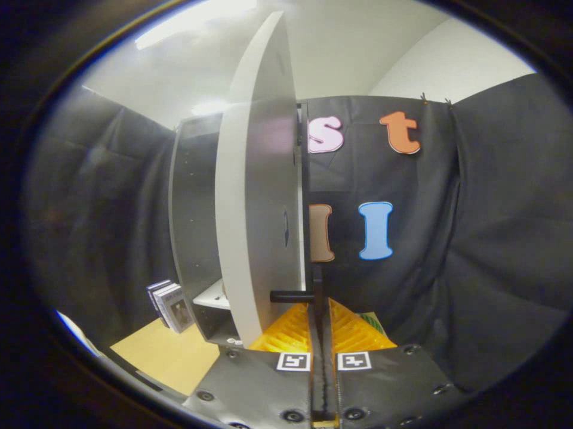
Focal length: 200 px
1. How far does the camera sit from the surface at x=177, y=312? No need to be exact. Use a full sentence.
In this image, the depth of the surface at x=177, y=312 is roughly 0.68 m.
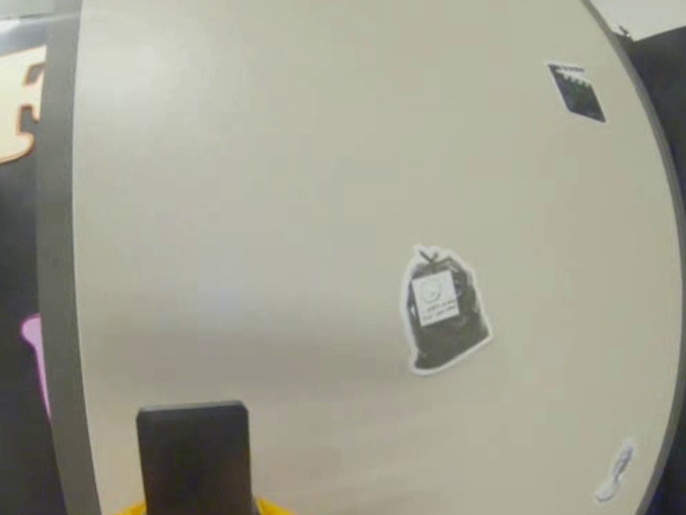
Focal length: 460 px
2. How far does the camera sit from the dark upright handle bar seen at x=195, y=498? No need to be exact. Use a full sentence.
In this image, the depth of the dark upright handle bar seen at x=195, y=498 is roughly 0.10 m.
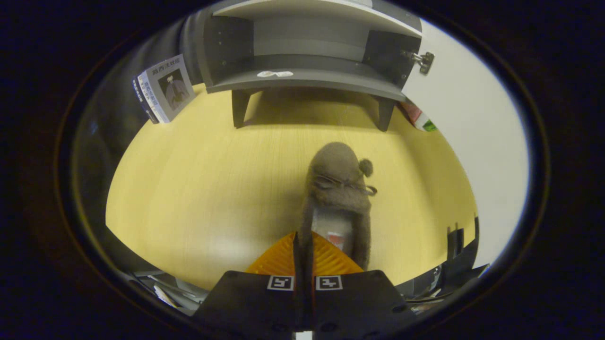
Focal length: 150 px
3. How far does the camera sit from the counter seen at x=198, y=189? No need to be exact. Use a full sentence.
In this image, the depth of the counter seen at x=198, y=189 is roughly 0.21 m.
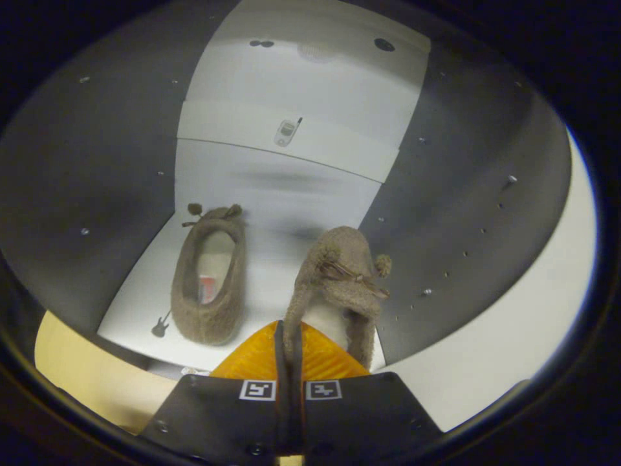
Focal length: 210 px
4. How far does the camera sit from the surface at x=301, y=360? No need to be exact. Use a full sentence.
In this image, the depth of the surface at x=301, y=360 is roughly 0.09 m.
